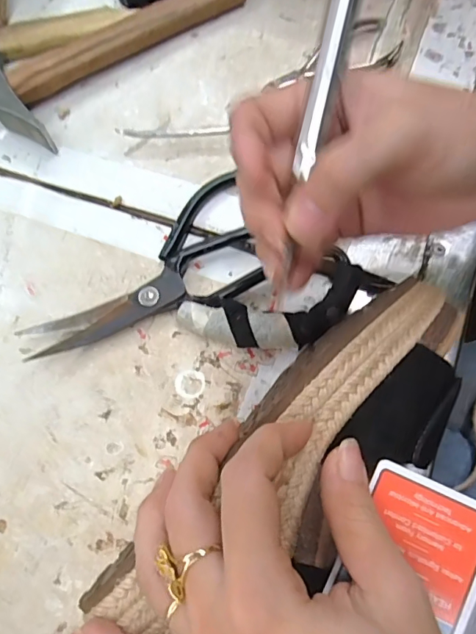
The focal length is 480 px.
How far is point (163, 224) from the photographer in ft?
1.061

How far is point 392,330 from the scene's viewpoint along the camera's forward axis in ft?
0.677

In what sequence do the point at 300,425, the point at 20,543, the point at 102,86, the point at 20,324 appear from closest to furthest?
the point at 300,425
the point at 20,543
the point at 20,324
the point at 102,86

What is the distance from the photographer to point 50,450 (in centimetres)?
26.6

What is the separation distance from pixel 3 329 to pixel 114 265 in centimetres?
7.6

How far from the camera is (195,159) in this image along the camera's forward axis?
1.117 ft

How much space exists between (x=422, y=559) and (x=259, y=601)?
73mm

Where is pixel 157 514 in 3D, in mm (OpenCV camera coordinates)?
(-30, 77, 180)

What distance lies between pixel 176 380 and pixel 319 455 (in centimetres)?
11.4

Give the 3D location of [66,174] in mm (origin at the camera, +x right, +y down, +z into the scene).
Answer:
(-113, -91, 344)

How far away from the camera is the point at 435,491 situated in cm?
17.3

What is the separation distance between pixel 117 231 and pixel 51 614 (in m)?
0.222

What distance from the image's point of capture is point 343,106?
0.195m

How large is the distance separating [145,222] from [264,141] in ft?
0.463

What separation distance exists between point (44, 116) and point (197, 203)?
13.5 centimetres

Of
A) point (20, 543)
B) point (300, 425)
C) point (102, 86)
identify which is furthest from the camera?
point (102, 86)

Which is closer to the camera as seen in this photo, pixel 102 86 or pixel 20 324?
pixel 20 324

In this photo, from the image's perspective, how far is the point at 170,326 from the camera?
29.3 cm

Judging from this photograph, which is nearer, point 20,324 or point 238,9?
point 20,324

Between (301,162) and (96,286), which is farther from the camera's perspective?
(96,286)

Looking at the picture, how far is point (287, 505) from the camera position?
0.189 metres

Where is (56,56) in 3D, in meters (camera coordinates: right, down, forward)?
(-0.123, -0.174, 0.362)

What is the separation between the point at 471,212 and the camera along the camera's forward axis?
0.683 ft
